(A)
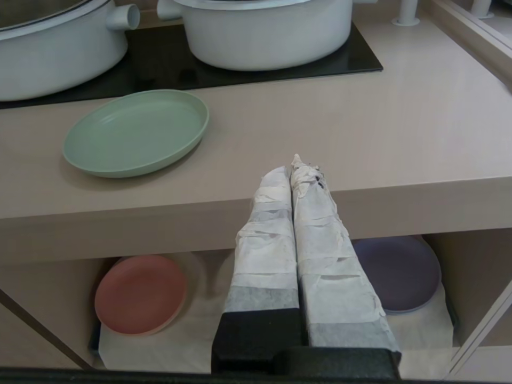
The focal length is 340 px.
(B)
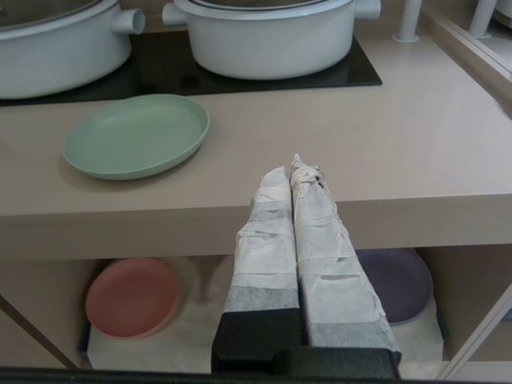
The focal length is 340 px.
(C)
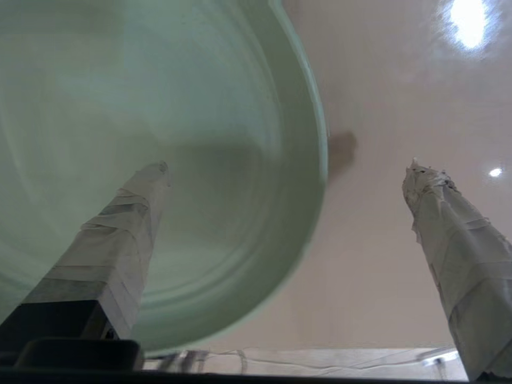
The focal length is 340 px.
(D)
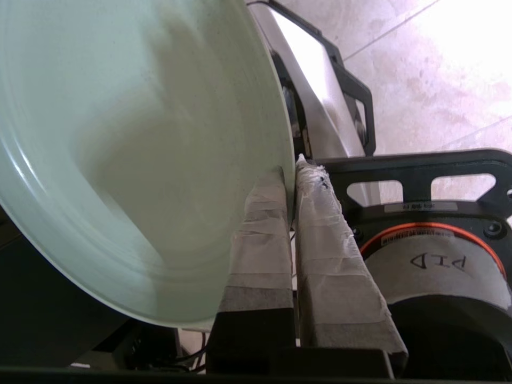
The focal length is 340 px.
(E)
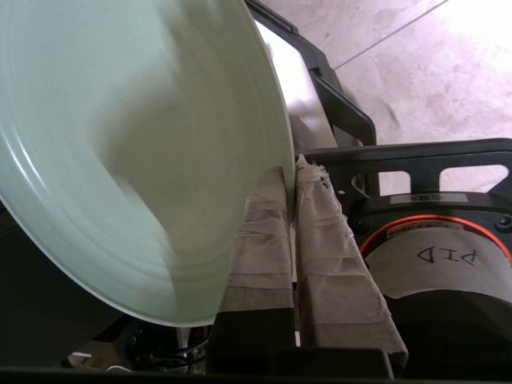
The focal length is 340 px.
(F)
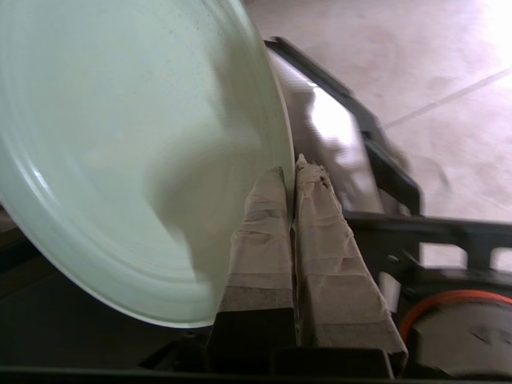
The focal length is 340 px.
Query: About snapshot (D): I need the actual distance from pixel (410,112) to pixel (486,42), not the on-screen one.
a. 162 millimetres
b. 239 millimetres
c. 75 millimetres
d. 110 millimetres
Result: b
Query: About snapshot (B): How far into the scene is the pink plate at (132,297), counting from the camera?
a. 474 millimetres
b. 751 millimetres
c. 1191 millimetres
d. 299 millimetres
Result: b
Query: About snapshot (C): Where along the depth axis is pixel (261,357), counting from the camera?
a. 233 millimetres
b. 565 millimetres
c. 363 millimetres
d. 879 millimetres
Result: a
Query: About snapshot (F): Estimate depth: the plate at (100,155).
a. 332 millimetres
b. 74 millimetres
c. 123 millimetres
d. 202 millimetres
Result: d
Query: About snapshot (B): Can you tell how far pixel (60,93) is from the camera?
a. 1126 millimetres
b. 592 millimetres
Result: b
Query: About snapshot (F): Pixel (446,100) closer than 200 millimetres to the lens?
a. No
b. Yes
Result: a
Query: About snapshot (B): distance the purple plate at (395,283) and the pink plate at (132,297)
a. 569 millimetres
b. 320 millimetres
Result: a
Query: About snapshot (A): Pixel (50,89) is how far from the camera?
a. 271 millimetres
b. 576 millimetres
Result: b
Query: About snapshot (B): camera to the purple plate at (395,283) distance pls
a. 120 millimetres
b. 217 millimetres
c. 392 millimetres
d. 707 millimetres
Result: d
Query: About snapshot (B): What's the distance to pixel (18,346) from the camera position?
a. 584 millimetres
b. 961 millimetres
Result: a
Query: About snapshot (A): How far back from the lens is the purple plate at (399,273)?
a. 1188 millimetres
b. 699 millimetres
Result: b
